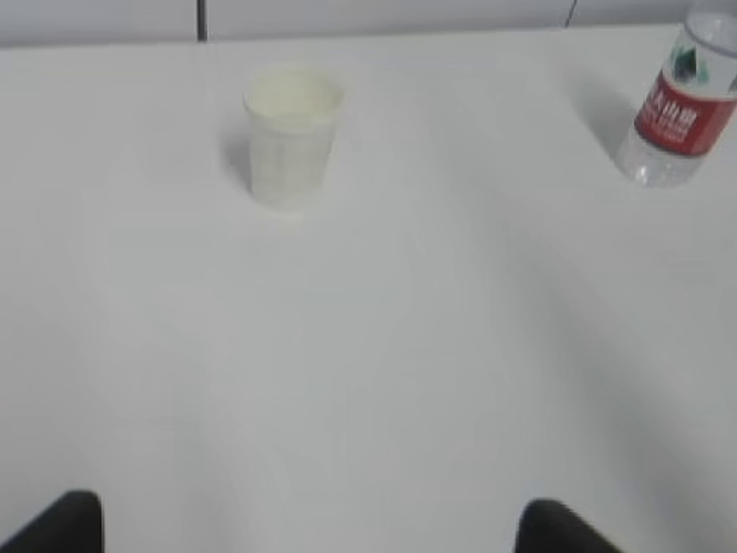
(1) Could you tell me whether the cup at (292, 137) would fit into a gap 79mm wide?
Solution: yes
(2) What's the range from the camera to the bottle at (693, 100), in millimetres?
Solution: 523mm
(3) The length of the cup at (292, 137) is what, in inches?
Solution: 3.9in
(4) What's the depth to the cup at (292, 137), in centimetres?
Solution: 47.5cm
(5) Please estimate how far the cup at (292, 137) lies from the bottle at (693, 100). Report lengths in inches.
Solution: 11.2in
